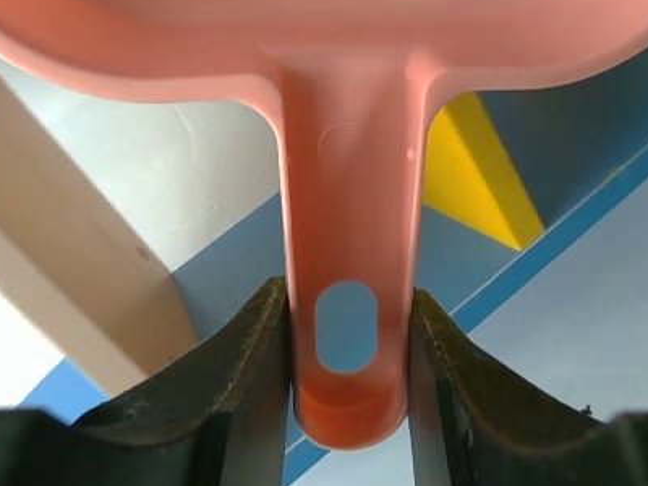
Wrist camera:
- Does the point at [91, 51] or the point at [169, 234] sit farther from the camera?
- The point at [169, 234]
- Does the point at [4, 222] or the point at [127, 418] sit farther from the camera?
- The point at [4, 222]
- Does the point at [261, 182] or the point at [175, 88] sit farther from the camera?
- The point at [261, 182]
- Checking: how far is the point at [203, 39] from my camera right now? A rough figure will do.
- 11 cm
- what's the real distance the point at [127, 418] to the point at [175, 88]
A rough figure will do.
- 5 cm
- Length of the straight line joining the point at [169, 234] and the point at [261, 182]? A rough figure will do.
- 7 cm
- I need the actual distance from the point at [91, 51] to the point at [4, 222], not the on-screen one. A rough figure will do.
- 8 cm
